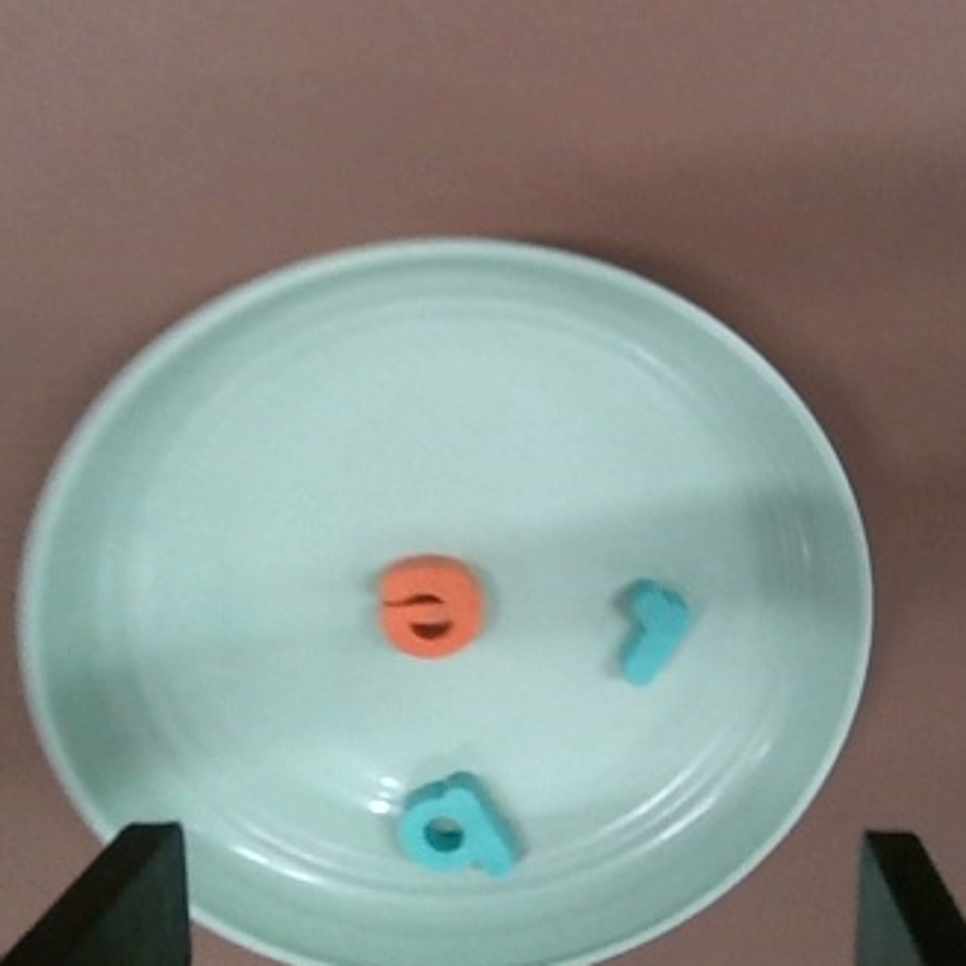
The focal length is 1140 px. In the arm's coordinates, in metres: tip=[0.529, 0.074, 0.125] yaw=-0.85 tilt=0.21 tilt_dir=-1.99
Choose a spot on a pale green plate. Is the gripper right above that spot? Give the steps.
Pale green plate: at (519, 407)
Spot straight below the gripper: (513, 528)
Error right in the picture ≈ 0.002 m
Error up in the picture ≈ 0.031 m
Picture right, in the arm's axes = (cos(yaw), sin(yaw)) = (cos(-0.85), sin(-0.85)) = (0.660, -0.751)
Picture up, in the arm's axes = (-sin(yaw), cos(yaw)) = (0.751, 0.660)
Move = error right × picture right + error up × picture up = 0.002 × (0.660, -0.751) + 0.031 × (0.751, 0.660) = (0.025, 0.019) m
New position = tip + move = (0.529, 0.074) + (0.025, 0.019) = (0.554, 0.093) m
Distance to move = √(0.025² + 0.019²) = 0.031 m
Lined up (within 0.02 m)? 0.031 ≥ 0.02, so no
